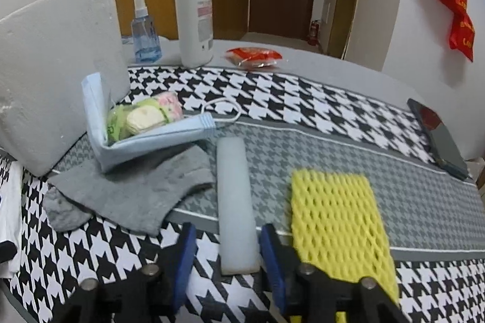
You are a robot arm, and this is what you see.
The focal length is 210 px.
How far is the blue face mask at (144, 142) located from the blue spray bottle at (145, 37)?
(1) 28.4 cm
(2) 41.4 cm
(1)
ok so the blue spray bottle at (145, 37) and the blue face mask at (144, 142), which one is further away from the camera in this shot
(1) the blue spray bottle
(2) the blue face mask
(1)
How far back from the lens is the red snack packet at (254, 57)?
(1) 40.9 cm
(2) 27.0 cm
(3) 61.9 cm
(2)
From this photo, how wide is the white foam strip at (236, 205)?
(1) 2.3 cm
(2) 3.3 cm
(1)
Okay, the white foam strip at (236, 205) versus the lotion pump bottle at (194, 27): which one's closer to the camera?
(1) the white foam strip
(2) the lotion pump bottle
(1)
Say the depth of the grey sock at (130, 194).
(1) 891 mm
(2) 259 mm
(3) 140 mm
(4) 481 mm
(3)
